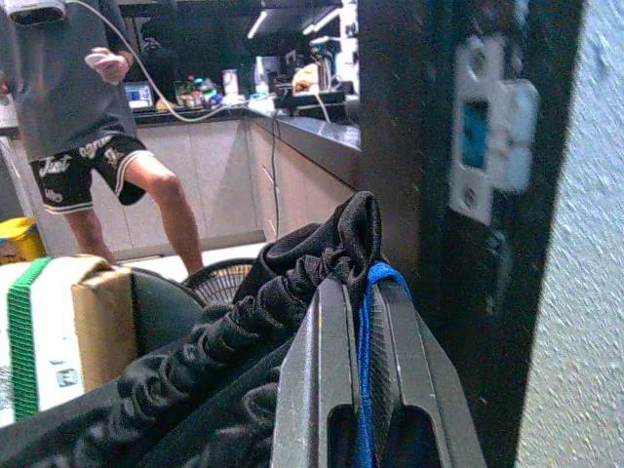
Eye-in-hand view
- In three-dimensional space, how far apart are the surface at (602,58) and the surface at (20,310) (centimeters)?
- 36.5 cm
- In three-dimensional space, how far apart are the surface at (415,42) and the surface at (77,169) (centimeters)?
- 129.1 cm
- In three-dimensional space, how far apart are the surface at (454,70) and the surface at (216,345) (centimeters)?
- 14.2 cm
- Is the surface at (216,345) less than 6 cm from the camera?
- No
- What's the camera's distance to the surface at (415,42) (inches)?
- 6.8 in
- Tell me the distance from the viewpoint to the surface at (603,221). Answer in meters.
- 0.157 m
